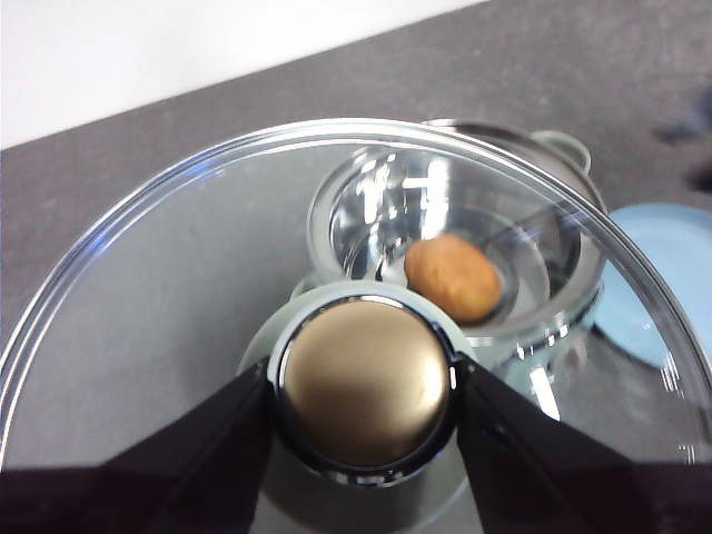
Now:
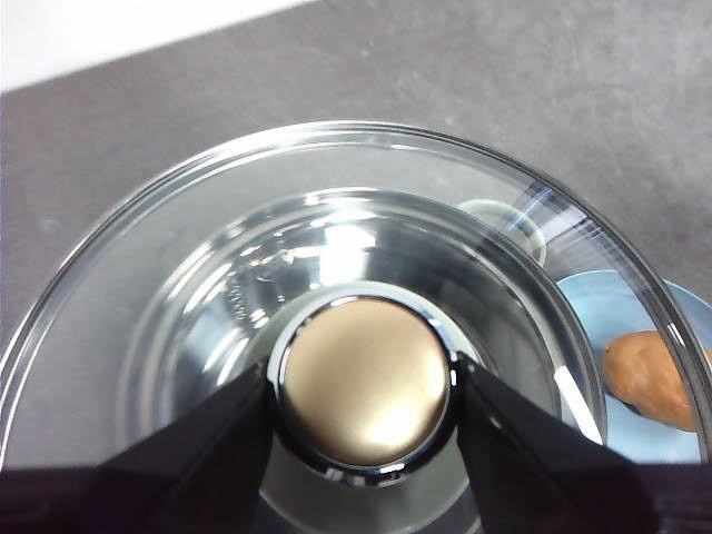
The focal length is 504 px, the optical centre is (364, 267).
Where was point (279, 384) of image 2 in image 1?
moved
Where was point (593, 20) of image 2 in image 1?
[687, 22]
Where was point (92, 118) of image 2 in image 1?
[274, 100]
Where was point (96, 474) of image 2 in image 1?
on the gripper
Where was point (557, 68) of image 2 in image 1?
[647, 60]
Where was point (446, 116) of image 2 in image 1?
[541, 97]
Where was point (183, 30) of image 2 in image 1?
[339, 40]
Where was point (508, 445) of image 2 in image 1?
on the gripper
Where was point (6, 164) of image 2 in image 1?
[217, 128]
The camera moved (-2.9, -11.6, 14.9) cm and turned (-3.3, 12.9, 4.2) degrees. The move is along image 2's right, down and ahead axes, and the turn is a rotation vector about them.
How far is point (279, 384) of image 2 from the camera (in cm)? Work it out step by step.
Same point in image 1: it moved, so can't triangulate
Depth by eye ≈ 11.1 cm
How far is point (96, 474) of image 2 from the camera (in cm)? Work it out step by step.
Same point in image 1: it moves with the camera, so can't triangulate
Depth by eye ≈ 5.7 cm
